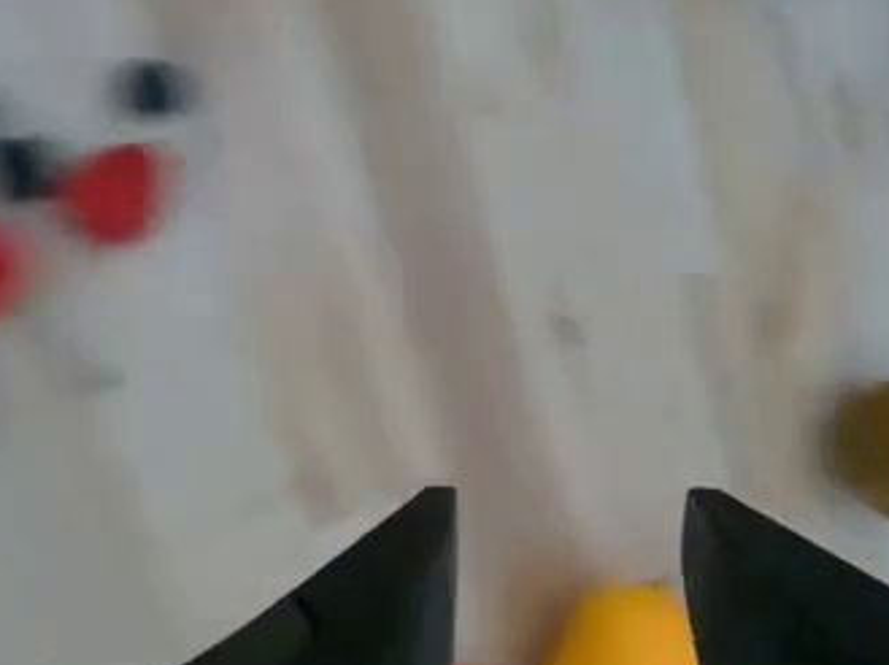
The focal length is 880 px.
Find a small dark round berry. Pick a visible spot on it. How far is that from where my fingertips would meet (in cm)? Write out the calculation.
Where the fingertips would meet: at (580, 520), depth: about 10.9 cm
Small dark round berry: at (149, 85), depth: about 22.4 cm
Ahead = object depth - fingertip depth = 22.4 - 10.9 = 11.5 cm
Right of the fingertips: about -10.0 cm
Down from the fingertips: about -9.2 cm
Distance = sqrt(ahead^2 + right^2 + down^2) = sqrt(11.5^2 + (-10.0)^2 + (-9.2)^2) = 17.8 cm
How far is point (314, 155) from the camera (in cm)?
24.7
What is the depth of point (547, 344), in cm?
28.7
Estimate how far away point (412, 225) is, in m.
0.262
